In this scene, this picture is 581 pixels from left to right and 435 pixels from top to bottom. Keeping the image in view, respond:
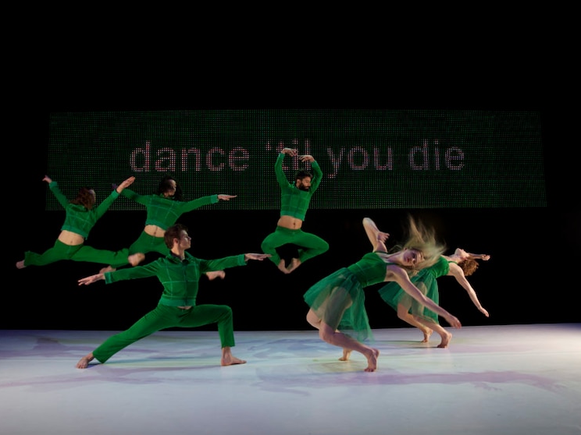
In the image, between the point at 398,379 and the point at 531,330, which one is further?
the point at 531,330

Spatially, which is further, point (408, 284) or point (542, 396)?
point (408, 284)

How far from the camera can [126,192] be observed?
16.2ft

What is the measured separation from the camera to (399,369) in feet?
11.2

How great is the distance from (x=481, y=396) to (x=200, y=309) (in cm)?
190

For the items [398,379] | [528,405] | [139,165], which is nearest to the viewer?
[528,405]

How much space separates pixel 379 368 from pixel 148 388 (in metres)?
1.56

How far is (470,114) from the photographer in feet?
18.6

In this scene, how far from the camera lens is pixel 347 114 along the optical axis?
5.59m

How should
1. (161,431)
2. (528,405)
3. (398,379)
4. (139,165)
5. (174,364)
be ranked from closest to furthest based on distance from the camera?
1. (161,431)
2. (528,405)
3. (398,379)
4. (174,364)
5. (139,165)

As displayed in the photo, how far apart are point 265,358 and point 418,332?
231cm

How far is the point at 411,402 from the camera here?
8.38ft

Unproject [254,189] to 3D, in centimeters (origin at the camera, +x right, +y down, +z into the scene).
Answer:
(-41, -32, 553)

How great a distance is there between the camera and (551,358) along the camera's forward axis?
3.84 m

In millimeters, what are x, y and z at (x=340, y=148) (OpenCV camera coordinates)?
(564, -776, 5572)

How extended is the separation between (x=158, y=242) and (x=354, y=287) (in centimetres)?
244

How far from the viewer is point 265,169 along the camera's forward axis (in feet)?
18.2

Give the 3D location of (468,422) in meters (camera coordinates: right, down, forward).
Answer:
(0.80, 0.92, 2.24)

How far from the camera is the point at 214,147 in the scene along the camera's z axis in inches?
218

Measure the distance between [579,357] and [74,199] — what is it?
4744 mm

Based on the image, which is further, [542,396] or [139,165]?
[139,165]

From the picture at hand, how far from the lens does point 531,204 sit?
568 cm

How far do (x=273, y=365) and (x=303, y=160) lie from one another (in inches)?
87.5
